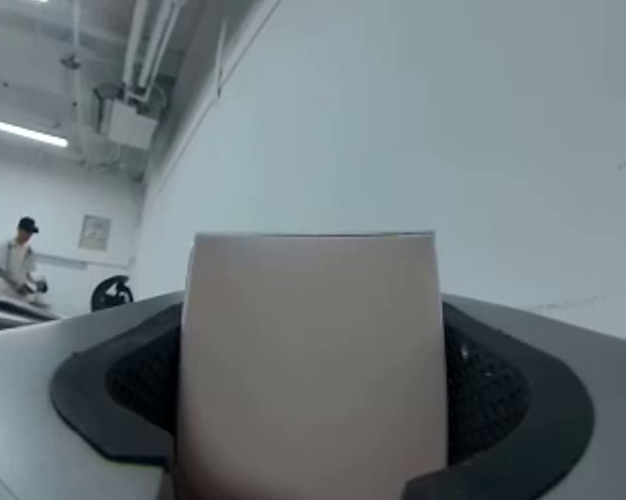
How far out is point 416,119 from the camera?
42.9 cm

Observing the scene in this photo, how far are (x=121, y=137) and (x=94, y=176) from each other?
5.659 feet

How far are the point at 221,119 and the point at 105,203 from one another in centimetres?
427.9

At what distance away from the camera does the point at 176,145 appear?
7.966 ft

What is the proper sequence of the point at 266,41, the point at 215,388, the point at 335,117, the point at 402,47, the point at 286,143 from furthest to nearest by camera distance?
the point at 266,41 > the point at 286,143 > the point at 335,117 > the point at 402,47 > the point at 215,388

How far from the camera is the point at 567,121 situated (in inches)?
10.12

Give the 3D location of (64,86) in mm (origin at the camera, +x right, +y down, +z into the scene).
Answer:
(-3123, -1763, 2795)

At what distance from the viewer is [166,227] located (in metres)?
2.356

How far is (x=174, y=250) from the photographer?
1975mm

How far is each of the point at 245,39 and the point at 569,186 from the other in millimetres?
1403

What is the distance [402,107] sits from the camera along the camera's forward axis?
0.452m

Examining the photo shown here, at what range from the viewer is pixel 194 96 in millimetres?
2047

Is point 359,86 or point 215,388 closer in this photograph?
point 215,388

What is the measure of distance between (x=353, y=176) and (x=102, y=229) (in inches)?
206.06

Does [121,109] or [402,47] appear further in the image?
[121,109]

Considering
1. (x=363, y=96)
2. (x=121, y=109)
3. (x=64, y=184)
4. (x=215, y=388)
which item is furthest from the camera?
(x=64, y=184)

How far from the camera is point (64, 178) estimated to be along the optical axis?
4049 millimetres

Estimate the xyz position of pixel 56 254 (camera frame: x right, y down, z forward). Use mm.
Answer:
(-3933, 332, 4104)

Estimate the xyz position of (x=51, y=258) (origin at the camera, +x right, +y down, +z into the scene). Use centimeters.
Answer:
(-398.9, 40.4, 408.2)

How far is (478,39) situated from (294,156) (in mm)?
497

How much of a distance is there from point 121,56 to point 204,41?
4.092 ft

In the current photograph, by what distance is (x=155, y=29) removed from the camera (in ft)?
5.090

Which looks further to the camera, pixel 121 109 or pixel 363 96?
pixel 121 109
